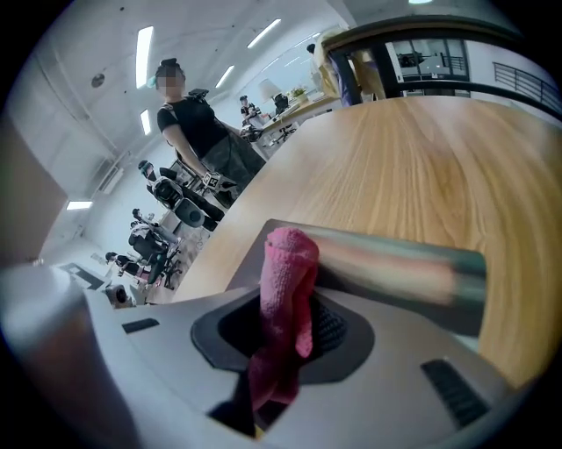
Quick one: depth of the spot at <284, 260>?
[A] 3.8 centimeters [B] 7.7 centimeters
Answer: [B] 7.7 centimeters
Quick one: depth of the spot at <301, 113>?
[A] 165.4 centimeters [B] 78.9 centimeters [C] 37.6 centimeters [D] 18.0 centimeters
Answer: [B] 78.9 centimeters
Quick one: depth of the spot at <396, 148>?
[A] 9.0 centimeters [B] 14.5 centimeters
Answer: [B] 14.5 centimeters
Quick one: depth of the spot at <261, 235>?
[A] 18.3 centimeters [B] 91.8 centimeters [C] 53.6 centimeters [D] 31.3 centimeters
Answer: [A] 18.3 centimeters
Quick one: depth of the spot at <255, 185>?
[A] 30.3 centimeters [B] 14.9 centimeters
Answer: [A] 30.3 centimeters
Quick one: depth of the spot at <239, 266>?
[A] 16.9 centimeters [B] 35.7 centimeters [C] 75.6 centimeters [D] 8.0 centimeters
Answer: [A] 16.9 centimeters
